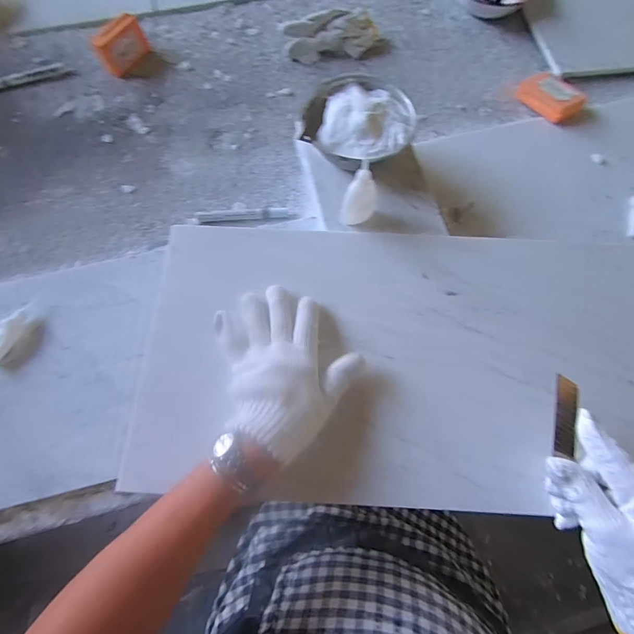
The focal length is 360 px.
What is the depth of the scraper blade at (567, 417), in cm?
32.4
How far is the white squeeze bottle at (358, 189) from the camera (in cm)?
41.2
